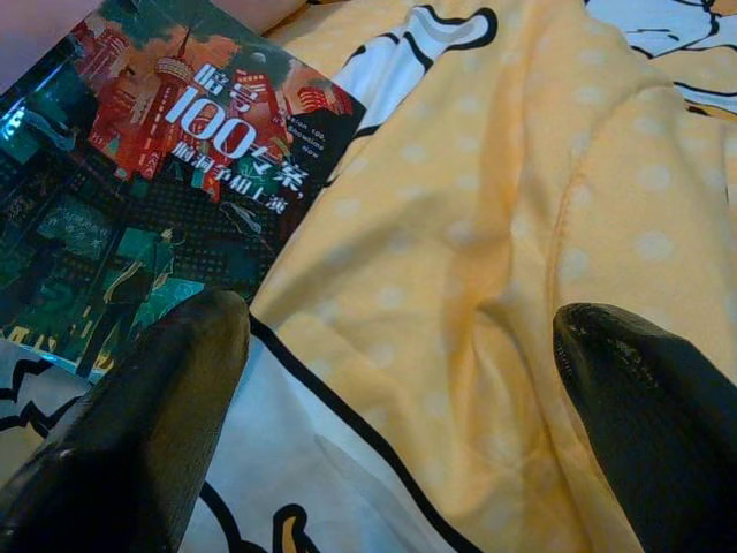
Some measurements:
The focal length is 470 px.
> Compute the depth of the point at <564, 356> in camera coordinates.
100 mm.
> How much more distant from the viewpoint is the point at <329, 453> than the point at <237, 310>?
92 mm.
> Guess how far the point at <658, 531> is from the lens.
71 mm.
